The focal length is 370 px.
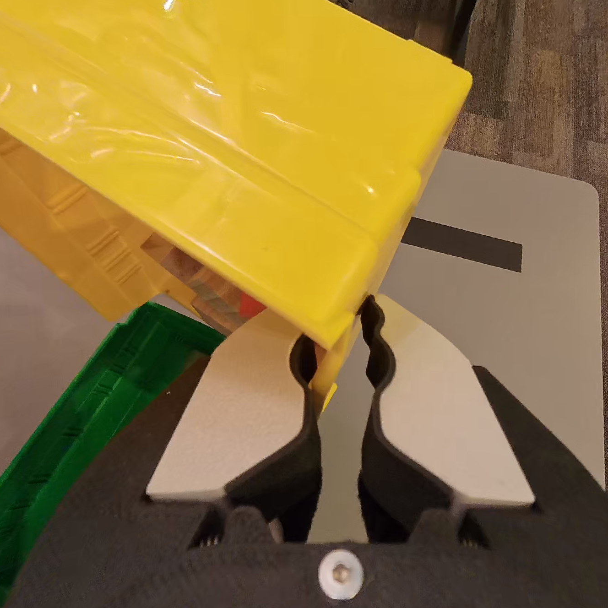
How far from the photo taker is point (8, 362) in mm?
475

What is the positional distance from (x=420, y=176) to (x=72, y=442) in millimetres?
418

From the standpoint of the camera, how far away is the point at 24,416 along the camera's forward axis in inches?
17.73

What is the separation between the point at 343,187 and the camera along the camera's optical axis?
9.0 centimetres

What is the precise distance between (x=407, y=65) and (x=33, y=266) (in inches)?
22.07

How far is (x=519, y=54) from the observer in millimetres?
1669

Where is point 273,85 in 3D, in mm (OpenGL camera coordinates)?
(-7, 57, -100)

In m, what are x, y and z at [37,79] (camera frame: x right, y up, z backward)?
(-0.061, 0.052, -0.096)

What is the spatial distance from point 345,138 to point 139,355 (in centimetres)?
39.0

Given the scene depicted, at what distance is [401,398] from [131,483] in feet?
0.178

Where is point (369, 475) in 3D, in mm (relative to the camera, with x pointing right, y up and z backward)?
(14, -35, -73)

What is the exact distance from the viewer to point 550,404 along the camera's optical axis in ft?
1.421

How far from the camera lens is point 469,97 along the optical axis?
5.150 feet

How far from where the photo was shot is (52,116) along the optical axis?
0.092 metres

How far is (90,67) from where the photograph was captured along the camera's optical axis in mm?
98

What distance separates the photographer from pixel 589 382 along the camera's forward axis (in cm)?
44.2
